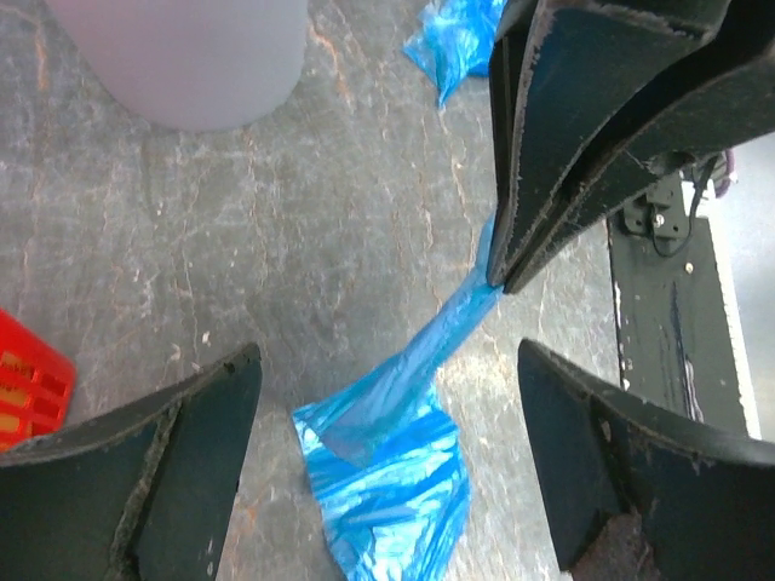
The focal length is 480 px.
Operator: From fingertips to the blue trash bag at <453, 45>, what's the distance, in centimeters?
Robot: about 42.8 cm
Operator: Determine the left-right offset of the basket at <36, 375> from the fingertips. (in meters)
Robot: 0.212 m to the left
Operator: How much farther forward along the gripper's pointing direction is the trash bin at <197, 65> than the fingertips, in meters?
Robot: about 0.278 m
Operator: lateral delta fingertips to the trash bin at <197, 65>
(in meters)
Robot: 0.145 m to the left
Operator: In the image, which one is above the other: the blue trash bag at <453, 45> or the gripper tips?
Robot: the blue trash bag at <453, 45>
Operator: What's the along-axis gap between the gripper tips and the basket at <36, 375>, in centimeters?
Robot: about 6.3 cm
